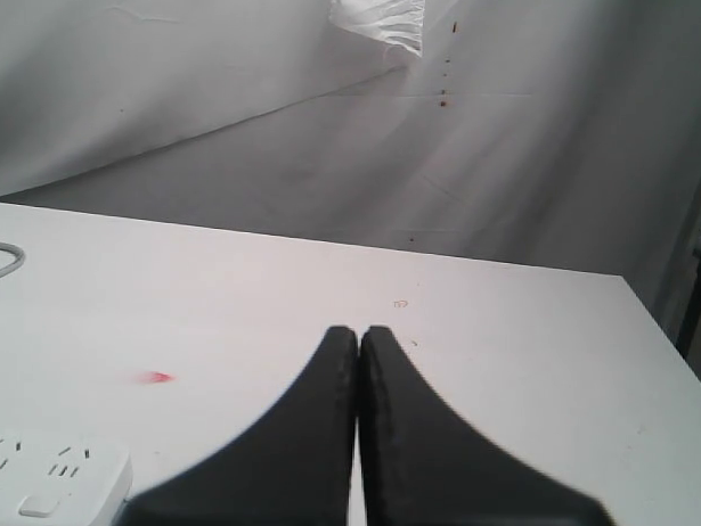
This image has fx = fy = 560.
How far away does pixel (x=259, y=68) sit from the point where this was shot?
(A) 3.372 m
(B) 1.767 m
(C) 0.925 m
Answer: C
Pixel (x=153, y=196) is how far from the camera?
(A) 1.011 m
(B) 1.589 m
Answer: A
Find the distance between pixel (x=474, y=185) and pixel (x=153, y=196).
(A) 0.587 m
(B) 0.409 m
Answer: A
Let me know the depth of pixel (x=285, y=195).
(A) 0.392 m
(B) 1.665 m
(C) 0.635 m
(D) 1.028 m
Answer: D
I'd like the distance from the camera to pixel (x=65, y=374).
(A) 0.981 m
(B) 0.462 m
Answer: B
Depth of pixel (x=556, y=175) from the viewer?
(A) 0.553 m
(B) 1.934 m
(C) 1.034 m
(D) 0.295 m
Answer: C
